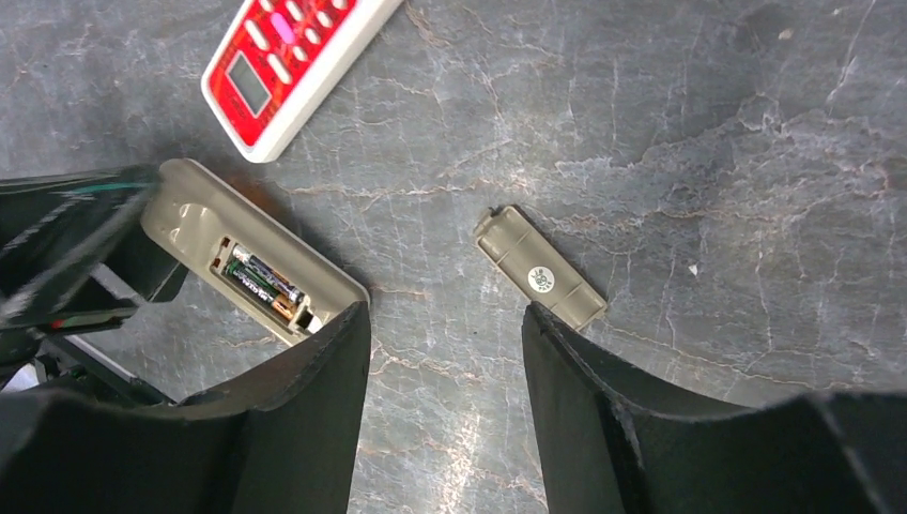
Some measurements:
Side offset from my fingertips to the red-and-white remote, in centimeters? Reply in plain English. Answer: Best guess: 6.7 centimeters left.
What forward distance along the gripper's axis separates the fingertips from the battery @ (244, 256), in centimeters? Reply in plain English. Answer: Estimated 6.5 centimeters.
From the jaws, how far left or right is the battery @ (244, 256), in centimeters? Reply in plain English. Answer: Should be 10.2 centimeters left.
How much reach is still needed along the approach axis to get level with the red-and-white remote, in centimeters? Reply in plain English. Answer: Looks like 11.4 centimeters.
